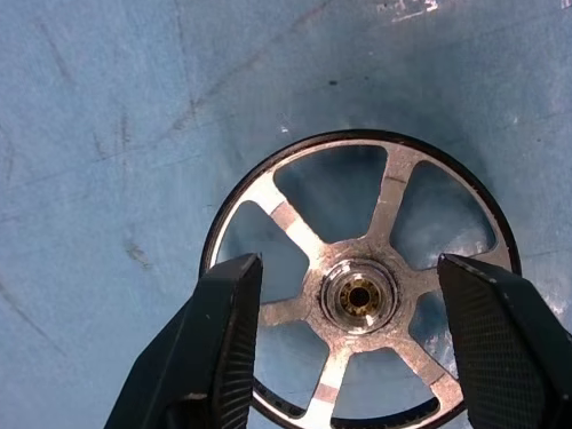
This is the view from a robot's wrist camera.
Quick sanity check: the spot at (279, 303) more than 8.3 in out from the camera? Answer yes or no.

No

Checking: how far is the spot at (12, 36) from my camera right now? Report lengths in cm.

14.4

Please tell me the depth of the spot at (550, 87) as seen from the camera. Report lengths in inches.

4.4

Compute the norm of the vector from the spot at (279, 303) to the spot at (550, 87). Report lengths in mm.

92

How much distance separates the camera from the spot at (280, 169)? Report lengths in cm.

13.2

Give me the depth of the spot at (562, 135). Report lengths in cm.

11.3

